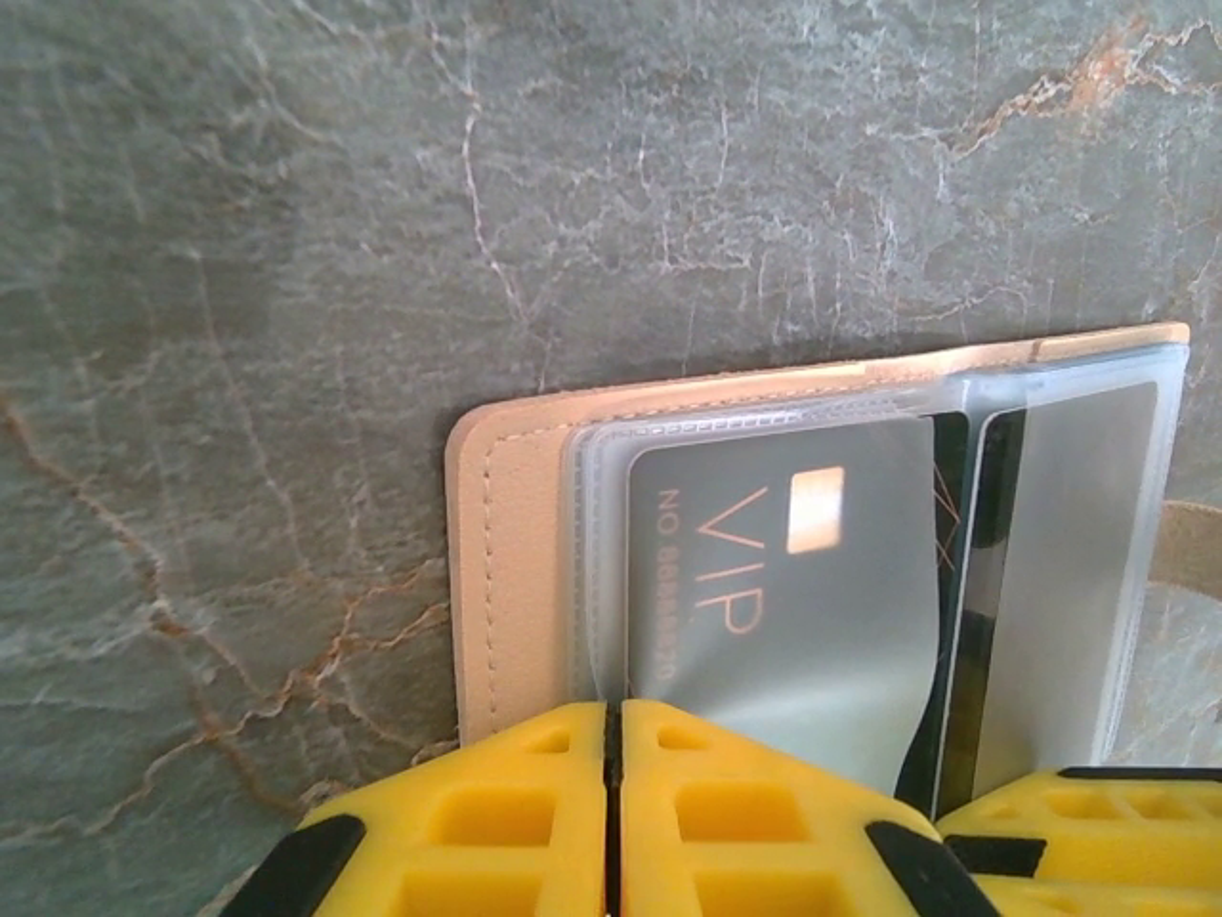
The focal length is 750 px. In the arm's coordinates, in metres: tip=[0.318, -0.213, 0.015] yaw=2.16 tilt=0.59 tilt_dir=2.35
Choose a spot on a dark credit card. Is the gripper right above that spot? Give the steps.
Dark credit card: pixel (785, 572)
Going straight down, the gripper lands at: (584, 710)
Error right in the picture ~ 0.027 m
Error up in the picture ~ 0.015 m
Picture right, in the arm's axes = (cos(yaw), sin(yaw)) = (cos(2.16), sin(2.16)) = (-0.556, 0.831)
Picture up, in the arm's axes = (-sin(yaw), cos(yaw)) = (-0.831, -0.556)
Move = error right * picture right + error up * picture up = 0.027 * (-0.556, 0.831) + 0.015 * (-0.831, -0.556) = (-0.027, 0.014) m
New position = tip + move = (0.318, -0.213) + (-0.027, 0.014) = (0.291, -0.199) m
Length of the move = sqrt((-0.027)**2 + 0.014**2) = 0.030 m
Lined up (within 0.02 m)? 0.030 >= 0.02, so no
